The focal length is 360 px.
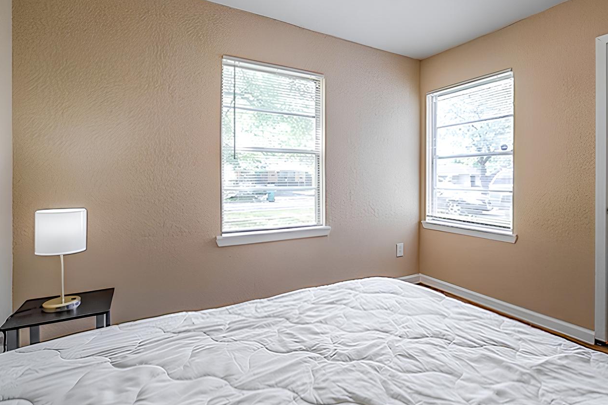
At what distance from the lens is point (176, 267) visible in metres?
2.75

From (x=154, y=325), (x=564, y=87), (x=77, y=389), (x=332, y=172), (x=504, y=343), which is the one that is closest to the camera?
(x=77, y=389)

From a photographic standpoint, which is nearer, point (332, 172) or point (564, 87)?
point (564, 87)

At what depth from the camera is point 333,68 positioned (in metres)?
3.34

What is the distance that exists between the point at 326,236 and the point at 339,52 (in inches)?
69.5

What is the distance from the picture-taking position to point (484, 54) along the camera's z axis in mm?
3190

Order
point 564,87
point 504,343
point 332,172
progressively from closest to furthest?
point 504,343, point 564,87, point 332,172

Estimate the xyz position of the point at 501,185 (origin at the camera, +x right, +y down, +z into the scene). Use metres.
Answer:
(1.80, -0.16, 3.16)

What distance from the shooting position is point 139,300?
8.62 ft

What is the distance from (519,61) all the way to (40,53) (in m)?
3.53

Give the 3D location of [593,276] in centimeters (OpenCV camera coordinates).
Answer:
(211, 53, 252)

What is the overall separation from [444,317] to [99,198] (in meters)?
2.23

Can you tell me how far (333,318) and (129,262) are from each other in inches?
65.5

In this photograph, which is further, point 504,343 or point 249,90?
point 249,90

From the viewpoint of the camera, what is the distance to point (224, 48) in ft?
9.27

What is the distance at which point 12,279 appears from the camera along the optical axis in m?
2.30

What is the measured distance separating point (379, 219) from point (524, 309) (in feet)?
4.88

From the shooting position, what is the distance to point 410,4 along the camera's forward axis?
106 inches

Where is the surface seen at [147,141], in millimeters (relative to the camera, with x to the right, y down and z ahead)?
(-1098, -441, 2599)

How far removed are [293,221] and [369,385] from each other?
88.6 inches

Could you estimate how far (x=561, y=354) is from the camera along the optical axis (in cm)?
122

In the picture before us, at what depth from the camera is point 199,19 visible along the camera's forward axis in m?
2.72

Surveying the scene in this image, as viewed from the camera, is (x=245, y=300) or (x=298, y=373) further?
(x=245, y=300)
